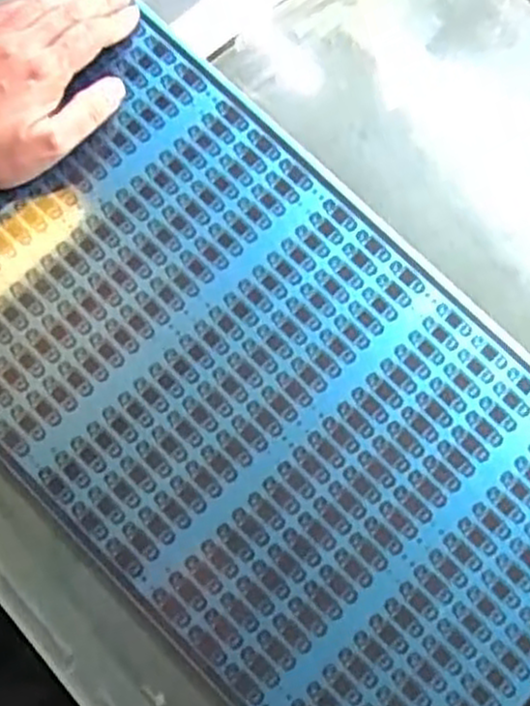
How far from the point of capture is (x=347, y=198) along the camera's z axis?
1.531ft

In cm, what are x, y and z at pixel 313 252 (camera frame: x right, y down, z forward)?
(3.0, -6.0, 46.0)

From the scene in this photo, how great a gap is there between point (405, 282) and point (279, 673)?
0.760 ft

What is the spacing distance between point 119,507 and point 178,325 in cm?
10.9

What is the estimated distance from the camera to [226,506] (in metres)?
0.426

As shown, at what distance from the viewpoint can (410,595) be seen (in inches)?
16.10

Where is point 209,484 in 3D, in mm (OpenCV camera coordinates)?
(-31, 74, 429)

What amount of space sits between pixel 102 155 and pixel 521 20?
28.8cm

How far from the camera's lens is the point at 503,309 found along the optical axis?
449 mm

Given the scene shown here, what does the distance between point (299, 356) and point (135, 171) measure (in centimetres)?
15.4

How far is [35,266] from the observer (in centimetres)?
46.6

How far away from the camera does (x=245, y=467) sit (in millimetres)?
431

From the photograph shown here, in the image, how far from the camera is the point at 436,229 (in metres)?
0.456

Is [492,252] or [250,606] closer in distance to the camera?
[250,606]

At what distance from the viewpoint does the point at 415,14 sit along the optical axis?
505 millimetres

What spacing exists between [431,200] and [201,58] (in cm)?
17.4

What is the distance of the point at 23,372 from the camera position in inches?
17.83

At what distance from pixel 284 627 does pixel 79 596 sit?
11.3cm

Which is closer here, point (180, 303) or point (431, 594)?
point (431, 594)

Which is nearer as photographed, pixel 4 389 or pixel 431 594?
pixel 431 594

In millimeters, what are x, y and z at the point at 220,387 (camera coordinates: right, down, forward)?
(-26, 20, 445)
